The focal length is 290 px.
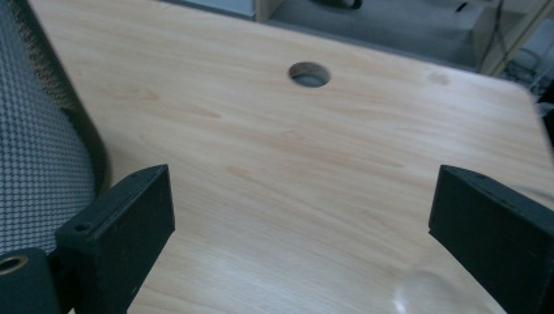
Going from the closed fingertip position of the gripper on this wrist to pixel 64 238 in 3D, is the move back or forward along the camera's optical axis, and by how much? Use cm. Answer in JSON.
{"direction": "back", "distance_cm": 5.7}

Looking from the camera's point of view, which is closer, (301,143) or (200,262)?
(200,262)

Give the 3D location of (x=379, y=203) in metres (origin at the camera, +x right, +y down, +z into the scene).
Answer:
(0.083, 0.038, 0.228)

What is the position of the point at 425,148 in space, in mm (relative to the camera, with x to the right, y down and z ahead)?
(141, -8, 268)

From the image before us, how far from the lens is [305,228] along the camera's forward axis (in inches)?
8.37

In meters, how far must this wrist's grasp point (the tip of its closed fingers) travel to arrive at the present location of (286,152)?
0.144

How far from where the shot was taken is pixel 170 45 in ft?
1.163

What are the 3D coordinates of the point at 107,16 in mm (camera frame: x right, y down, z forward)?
(-235, -195, 393)

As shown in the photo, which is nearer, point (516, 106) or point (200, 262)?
point (200, 262)

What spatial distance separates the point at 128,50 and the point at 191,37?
0.256ft

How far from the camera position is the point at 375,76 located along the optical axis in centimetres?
33.3

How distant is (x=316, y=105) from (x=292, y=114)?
0.030m

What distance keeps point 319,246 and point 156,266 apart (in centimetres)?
11.3

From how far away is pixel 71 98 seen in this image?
210mm

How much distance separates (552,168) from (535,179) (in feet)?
0.091

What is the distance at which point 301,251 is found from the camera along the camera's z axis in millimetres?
201

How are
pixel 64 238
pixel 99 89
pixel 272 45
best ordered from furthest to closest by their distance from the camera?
1. pixel 272 45
2. pixel 99 89
3. pixel 64 238

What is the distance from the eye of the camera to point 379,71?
341mm

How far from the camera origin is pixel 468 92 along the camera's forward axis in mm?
324

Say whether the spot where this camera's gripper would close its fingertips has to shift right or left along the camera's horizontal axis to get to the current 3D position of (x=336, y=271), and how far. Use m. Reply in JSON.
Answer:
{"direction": "right", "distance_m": 0.032}

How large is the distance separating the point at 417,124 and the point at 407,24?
5.570ft

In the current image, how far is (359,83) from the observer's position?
1.065 feet

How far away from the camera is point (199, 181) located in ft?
0.767

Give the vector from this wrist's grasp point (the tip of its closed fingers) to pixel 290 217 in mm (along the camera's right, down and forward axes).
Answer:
(2, 40, 105)

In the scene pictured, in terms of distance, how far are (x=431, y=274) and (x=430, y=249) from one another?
18 mm

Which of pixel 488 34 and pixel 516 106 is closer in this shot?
pixel 516 106

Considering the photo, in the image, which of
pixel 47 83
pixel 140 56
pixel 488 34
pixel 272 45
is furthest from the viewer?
pixel 488 34
